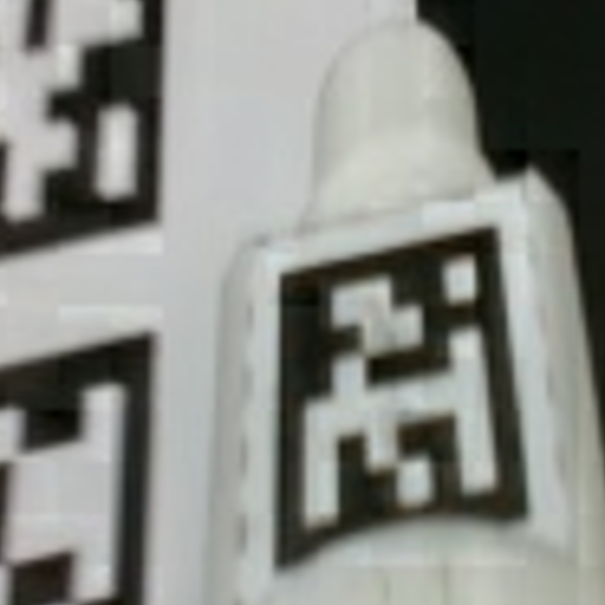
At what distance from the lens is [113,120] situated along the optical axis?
0.203m

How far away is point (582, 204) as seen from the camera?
0.176 meters

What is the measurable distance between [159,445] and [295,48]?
5.5cm

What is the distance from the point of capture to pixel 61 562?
0.554 feet

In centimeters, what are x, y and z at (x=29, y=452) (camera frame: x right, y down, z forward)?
(-4.6, 1.4, 17.8)

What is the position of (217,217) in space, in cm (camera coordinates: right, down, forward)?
(-1.5, -0.9, 18.9)

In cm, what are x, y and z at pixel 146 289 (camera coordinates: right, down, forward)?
(-2.8, -0.1, 18.6)

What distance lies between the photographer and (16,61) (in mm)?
214

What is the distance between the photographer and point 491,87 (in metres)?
0.189

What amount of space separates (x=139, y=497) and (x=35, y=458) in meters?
0.020

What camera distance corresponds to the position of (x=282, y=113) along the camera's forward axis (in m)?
0.196

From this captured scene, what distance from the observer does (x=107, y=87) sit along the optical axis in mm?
207

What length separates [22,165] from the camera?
0.666ft

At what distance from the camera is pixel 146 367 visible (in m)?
0.180
